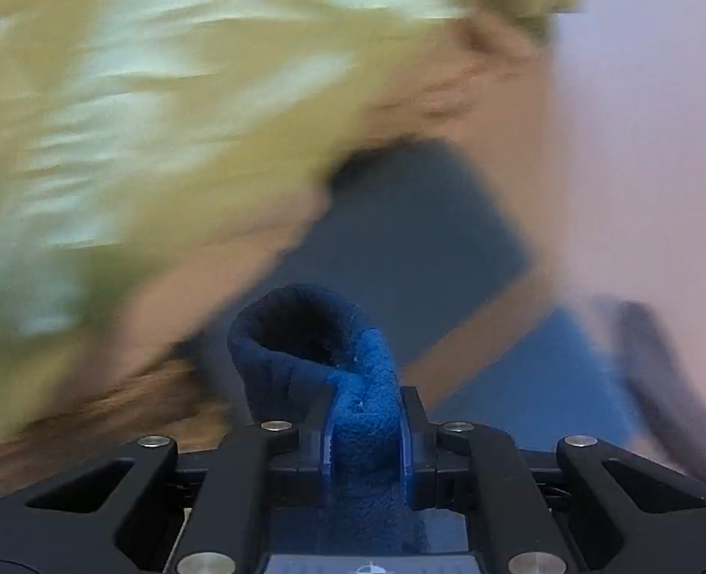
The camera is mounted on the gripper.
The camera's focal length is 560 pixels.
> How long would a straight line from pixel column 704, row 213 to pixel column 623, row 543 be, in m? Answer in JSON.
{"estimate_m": 0.813}
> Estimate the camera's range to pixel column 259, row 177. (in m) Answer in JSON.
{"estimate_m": 0.188}
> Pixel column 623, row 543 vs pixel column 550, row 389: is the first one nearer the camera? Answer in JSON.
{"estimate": true}
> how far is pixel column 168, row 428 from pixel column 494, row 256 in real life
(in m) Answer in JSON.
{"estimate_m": 0.323}
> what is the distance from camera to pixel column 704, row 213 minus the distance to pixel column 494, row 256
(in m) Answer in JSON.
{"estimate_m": 0.216}
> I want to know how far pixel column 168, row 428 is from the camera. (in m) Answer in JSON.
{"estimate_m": 0.454}
